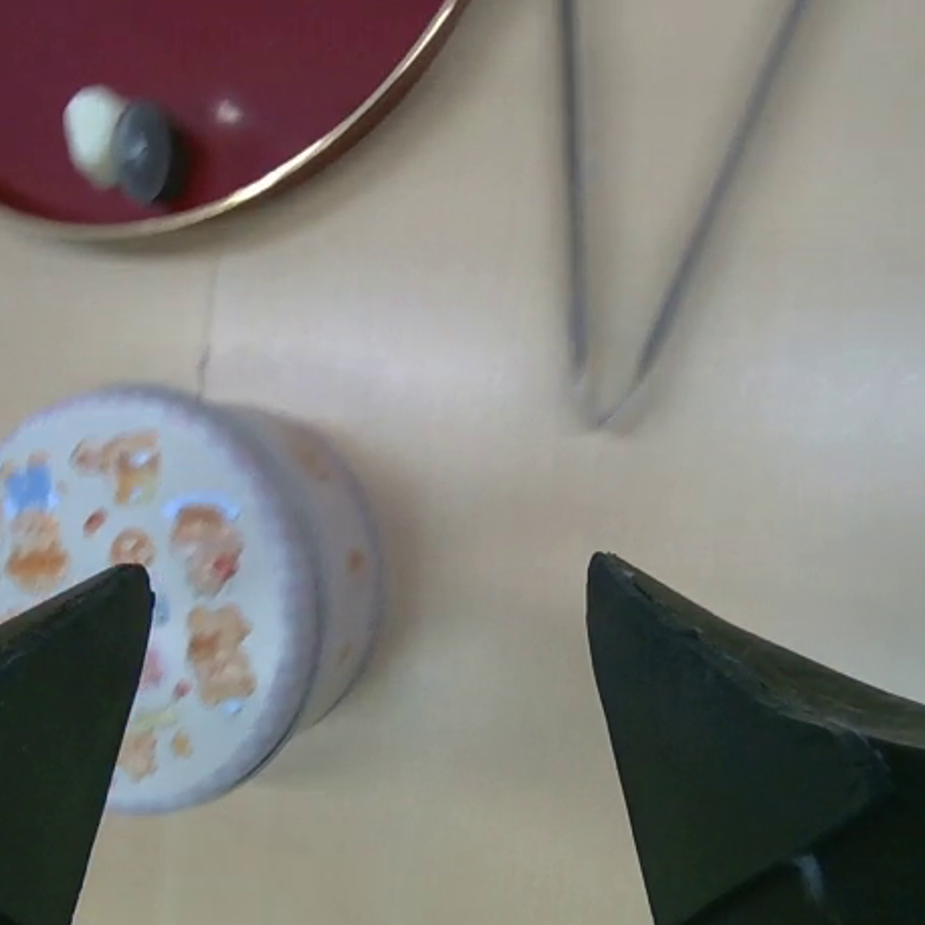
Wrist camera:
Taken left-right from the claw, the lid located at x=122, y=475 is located 0.077 m left.
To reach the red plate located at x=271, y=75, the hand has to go left.
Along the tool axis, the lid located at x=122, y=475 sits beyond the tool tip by 0.075 m.
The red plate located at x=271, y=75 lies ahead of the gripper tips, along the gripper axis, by 0.223 m.
